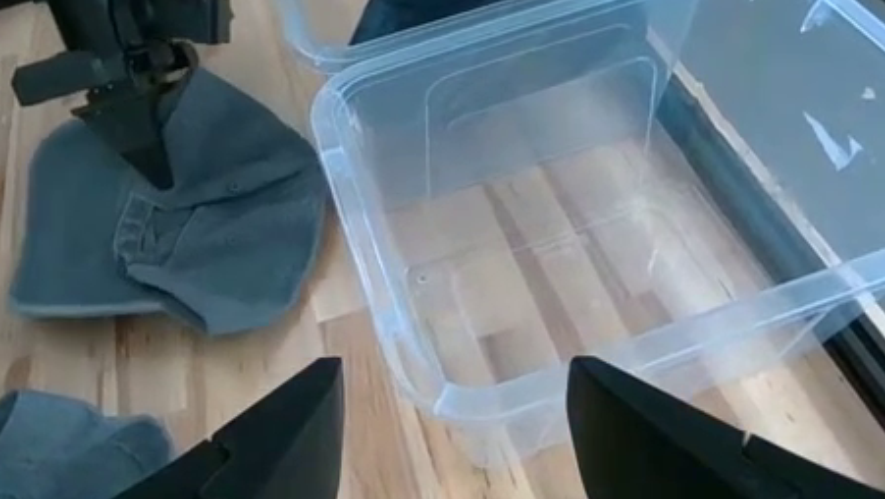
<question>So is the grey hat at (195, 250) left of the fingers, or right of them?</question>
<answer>left</answer>
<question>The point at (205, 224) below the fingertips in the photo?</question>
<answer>no</answer>
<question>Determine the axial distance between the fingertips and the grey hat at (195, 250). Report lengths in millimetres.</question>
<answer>approx. 320 mm</answer>
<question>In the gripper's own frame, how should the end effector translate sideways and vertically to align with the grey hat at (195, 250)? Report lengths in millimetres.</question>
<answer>left by 155 mm, down by 84 mm</answer>
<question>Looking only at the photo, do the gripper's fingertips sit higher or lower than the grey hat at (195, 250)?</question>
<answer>lower</answer>
